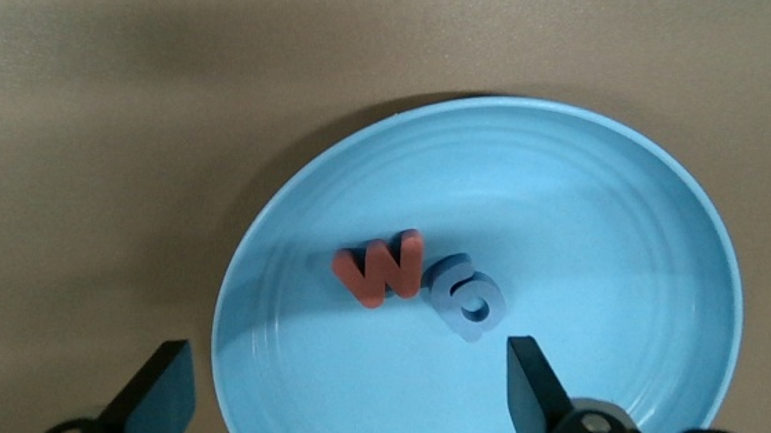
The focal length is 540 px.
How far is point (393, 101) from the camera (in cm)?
19.5
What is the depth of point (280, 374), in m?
0.212
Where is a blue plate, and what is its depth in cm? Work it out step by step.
Position in the image: (606, 248)
Edges: (221, 291), (740, 284)
Size in pixels = sqrt((740 - 221)^2 + (291 - 284)^2) = 519 px
Actual size: about 18.5 cm
Depth = focal length * actual size / size in pixels = 540 * 18.5 / 519 = 19.2 cm
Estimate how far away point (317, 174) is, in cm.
17.9
